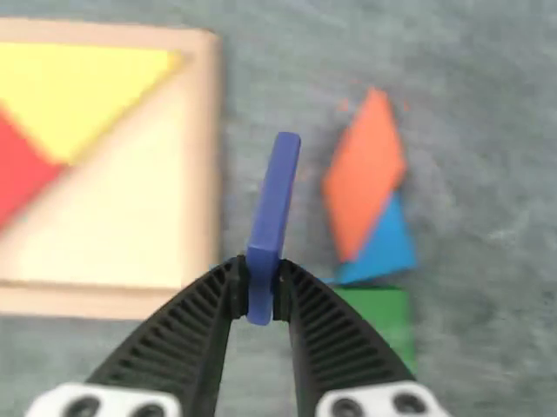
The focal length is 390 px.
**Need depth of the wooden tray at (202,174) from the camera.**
6.4 in

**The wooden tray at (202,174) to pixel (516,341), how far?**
6.2 in

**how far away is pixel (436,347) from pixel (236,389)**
3.6 in

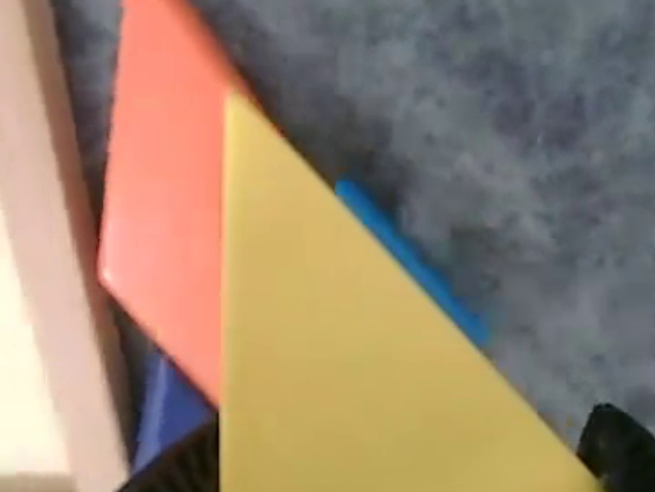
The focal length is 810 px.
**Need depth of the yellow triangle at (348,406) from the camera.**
4.1 in

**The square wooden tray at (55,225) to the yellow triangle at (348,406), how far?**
2.1 in

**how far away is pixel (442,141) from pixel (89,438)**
3.0 in

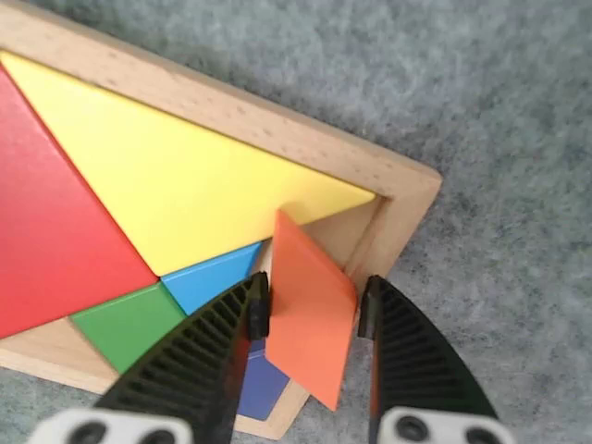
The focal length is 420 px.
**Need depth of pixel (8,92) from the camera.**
3.9 in

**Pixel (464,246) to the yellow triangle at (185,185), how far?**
3.3 in

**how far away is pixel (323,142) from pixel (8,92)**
3.0 in

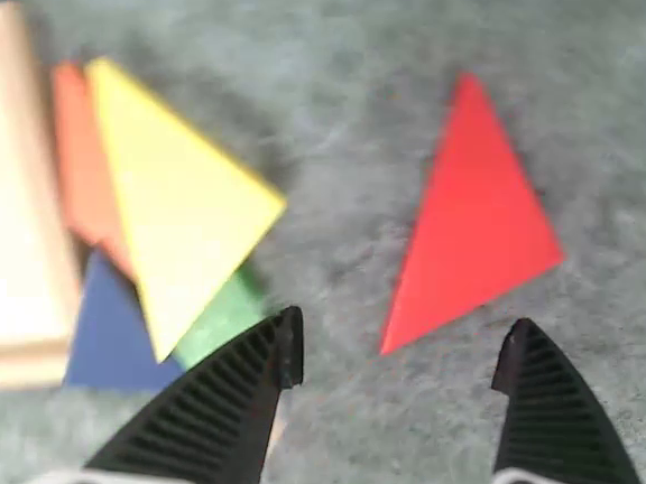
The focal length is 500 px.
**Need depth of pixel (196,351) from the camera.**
7.1 in

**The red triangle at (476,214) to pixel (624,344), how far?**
3.0 in

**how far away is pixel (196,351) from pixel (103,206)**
2.3 in

